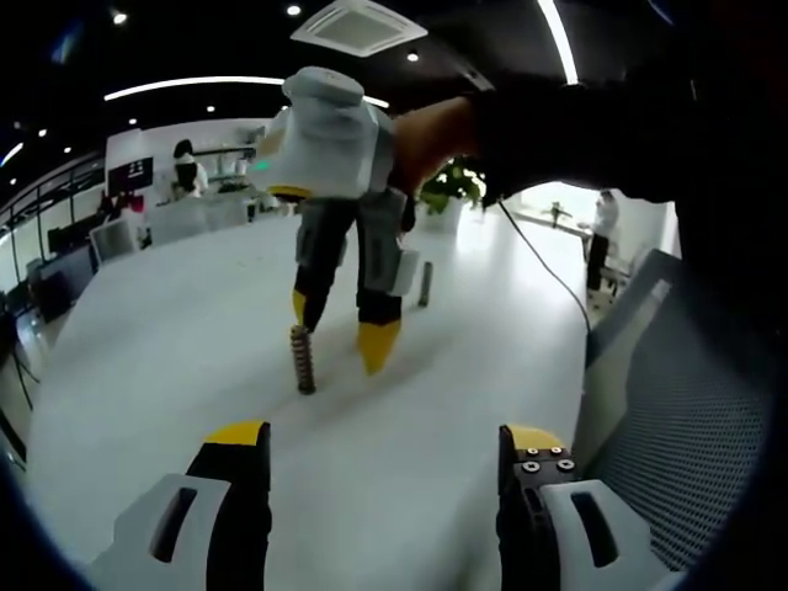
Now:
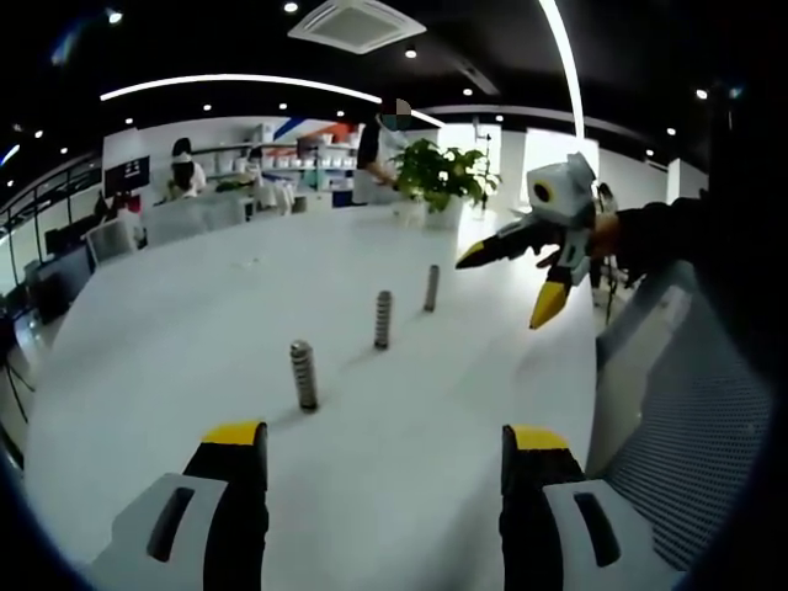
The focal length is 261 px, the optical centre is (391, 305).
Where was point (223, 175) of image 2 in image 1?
[226, 176]
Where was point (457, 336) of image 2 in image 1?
[449, 328]
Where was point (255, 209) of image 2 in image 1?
[257, 211]
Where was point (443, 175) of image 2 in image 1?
[442, 177]
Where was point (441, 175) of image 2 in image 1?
[440, 177]
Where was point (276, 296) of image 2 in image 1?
[278, 290]
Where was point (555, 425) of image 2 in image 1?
[543, 412]
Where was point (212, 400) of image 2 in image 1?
[214, 383]
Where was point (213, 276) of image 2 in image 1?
[217, 272]
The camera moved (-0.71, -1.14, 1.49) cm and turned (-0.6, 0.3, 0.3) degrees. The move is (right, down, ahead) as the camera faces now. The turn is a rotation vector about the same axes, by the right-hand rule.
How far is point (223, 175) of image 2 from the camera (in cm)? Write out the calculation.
Same point in image 1: (226, 176)
Lens distortion: too large to triangulate
Depth by eye ≈ 327.0 cm
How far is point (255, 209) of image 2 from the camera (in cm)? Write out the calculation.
Same point in image 1: (257, 211)
Lens distortion: too large to triangulate
Depth by eye ≈ 240.9 cm
